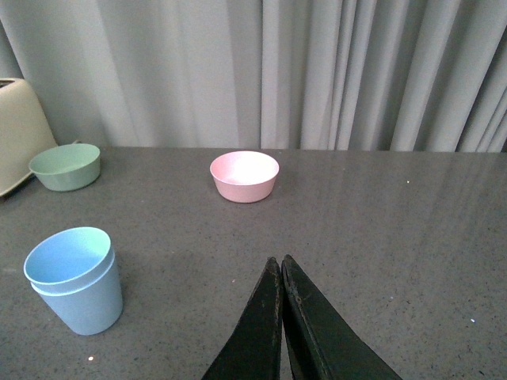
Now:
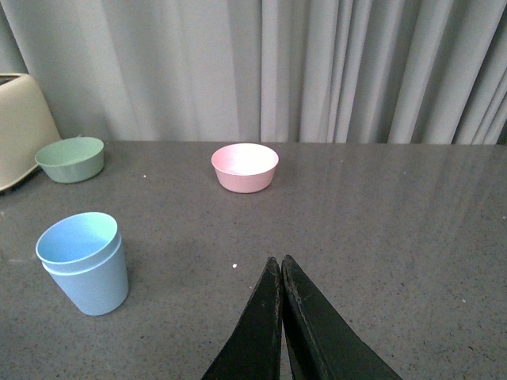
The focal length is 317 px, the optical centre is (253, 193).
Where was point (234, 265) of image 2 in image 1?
[233, 280]
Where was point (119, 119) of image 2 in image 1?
[116, 124]
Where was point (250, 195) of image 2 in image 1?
[250, 205]
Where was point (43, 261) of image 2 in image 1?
[32, 281]
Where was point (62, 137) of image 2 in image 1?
[57, 143]
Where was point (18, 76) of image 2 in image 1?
[13, 81]
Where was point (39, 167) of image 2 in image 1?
[33, 175]
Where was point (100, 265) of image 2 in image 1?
[92, 284]
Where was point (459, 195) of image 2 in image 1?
[465, 206]
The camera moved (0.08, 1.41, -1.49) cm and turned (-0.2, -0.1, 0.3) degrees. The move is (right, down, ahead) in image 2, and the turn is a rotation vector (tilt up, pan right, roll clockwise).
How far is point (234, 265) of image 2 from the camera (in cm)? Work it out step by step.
In image 1: (233, 280)
Lens distortion: small
Without the rotation = (233, 280) rotated by (0.2, 0.1, -0.3) degrees = (234, 279)
Disparity in y = 279 - 265 = 14 px
Pixels from centre = 279 - 193 = 86 px
Depth = (focal length * move down - pixels from centre * move ahead) / disparity = (317 * 1.41 - 86 * (-1.49)) / 14 = (446.97 - (-128.14)) / 14 = 575.11 / 14 = 41.1 cm
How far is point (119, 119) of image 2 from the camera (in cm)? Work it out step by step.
In image 1: (116, 124)
Lens distortion: small
Without the rotation = (116, 124) rotated by (0.2, 0.1, -0.3) degrees = (116, 124)
Disparity in y = 124 - 119 = 5 px, too small to triangulate
Estimated depth ≈ 71.2 cm
